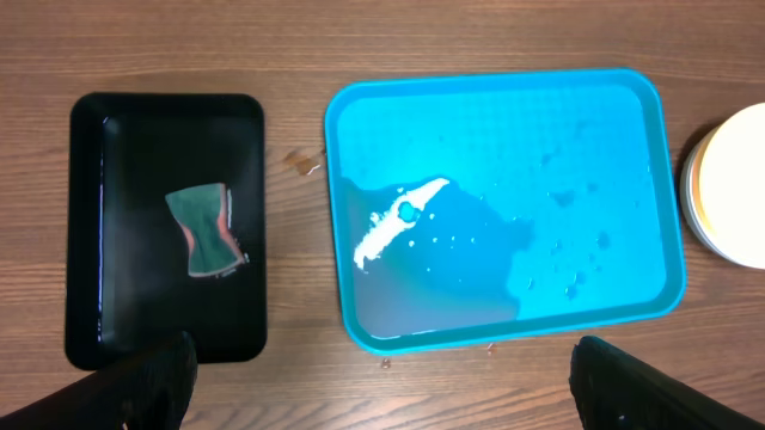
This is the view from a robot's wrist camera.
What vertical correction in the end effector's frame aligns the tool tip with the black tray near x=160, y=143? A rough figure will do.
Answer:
down by 0.04m
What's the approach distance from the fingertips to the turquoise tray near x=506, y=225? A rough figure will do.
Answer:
0.34m
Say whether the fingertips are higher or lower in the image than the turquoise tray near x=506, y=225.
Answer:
lower
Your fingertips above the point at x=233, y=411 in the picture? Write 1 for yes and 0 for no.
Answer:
1
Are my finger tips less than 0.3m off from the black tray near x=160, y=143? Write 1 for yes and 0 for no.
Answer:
0
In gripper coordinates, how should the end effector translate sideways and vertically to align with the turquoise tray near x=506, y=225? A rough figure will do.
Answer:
right by 0.14m, then down by 0.14m
